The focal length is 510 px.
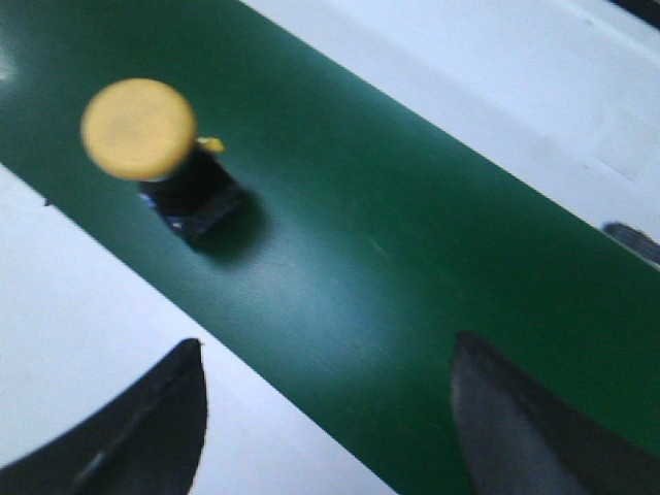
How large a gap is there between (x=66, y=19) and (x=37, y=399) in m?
0.212

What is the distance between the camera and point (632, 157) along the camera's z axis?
32.4 cm

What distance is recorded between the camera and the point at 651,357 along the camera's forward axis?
224 mm

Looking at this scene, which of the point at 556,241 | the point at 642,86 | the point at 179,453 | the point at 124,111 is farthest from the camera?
the point at 642,86

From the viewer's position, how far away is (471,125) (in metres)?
0.333

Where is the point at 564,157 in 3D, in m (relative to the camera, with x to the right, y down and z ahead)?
(0.151, -0.050, 0.325)

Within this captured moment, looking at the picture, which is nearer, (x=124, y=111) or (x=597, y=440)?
(x=597, y=440)

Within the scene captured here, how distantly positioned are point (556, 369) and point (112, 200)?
0.219m

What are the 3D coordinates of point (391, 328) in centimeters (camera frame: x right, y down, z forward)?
(2.9, 4.2, 23.0)

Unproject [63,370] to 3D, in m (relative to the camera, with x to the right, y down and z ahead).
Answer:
(-0.151, 0.077, 0.294)

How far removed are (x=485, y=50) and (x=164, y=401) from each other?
13.18 inches

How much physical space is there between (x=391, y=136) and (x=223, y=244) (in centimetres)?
9.9

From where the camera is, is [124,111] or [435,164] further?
[435,164]

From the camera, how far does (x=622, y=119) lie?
332mm

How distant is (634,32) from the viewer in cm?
35.1

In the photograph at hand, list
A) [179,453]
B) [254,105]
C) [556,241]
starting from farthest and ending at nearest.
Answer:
1. [254,105]
2. [556,241]
3. [179,453]

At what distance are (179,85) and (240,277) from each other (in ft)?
0.356

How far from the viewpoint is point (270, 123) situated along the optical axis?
0.850 ft

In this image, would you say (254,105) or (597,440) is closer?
(597,440)

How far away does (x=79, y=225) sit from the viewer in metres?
0.246

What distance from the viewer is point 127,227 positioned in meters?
0.245

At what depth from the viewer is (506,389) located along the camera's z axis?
8.8 cm

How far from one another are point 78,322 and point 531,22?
1.163ft
